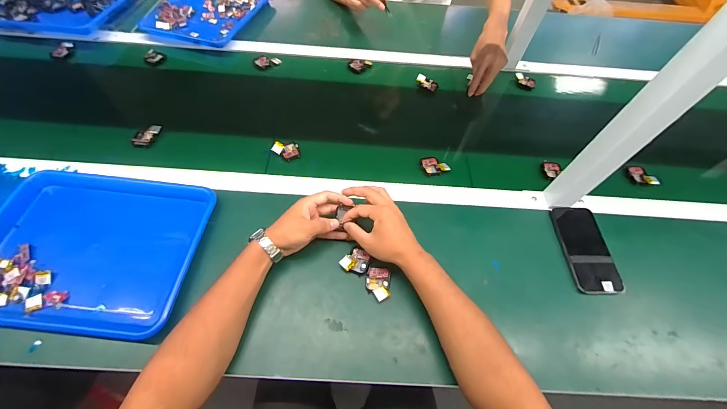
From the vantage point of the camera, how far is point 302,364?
42.2 centimetres

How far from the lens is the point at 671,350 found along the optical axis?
44.4 cm

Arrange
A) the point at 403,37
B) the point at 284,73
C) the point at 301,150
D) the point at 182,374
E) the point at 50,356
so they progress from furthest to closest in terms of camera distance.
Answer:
the point at 403,37
the point at 284,73
the point at 301,150
the point at 50,356
the point at 182,374

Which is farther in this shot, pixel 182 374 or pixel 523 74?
pixel 523 74

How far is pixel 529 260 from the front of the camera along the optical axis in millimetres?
521

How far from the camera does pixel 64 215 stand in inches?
19.89

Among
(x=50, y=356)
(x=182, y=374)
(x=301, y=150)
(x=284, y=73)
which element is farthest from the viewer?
(x=284, y=73)

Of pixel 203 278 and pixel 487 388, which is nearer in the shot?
pixel 487 388

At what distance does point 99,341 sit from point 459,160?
649 mm

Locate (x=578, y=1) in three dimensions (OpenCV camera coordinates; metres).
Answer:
(1.399, -1.320, 1.988)

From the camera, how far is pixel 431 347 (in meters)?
0.437

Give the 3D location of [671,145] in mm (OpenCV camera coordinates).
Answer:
(1407, -268, 1394)

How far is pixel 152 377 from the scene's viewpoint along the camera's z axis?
349mm

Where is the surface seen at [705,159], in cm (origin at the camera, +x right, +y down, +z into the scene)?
(140.5, -18.3, 125.4)

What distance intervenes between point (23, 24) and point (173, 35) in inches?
14.08

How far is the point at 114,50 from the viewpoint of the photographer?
0.801m

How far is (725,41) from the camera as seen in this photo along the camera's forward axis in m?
0.309

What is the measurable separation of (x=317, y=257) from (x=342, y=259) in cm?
4.7

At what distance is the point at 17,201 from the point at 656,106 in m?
0.950

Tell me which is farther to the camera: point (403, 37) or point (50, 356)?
point (403, 37)

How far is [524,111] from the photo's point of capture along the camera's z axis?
0.801 metres

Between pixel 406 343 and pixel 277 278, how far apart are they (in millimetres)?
219

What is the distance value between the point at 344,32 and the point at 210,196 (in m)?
0.652
